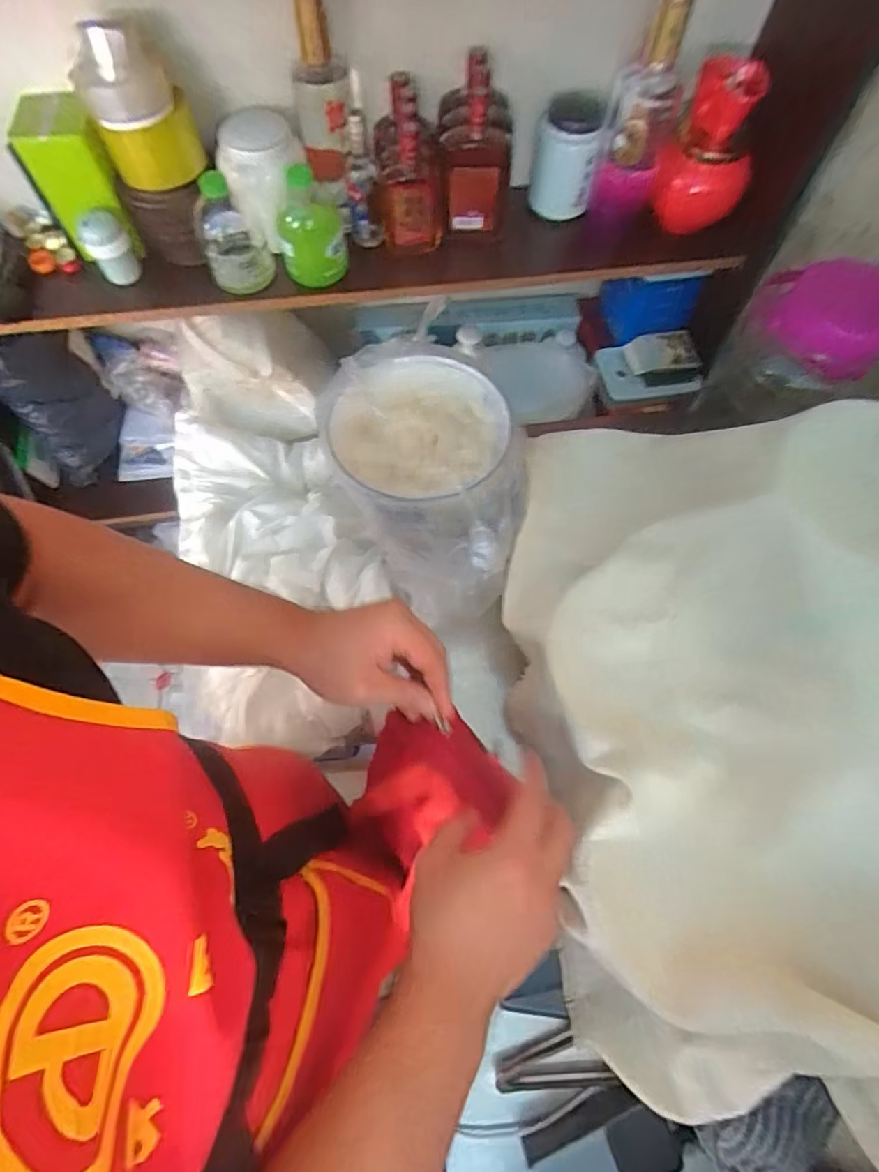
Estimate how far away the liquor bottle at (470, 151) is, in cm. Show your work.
Edges: (475, 46), (475, 234)
Real span ≈ 23.8 cm
Apparent span = 234 − 46 = 188 px
Focal length ≈ 540 px
Depth = focal length × real span / apparent span = 540 × 23.8 / 188 = 68.4 cm
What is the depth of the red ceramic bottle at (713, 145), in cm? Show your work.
Edges: (729, 52), (687, 234)
Real span ≈ 24.0 cm
Apparent span = √((729 − 687)² + (234 − 52)²) = 187 px
Depth = focal length × real span / apparent span = 540 × 24.0 / 187 = 69.3 cm
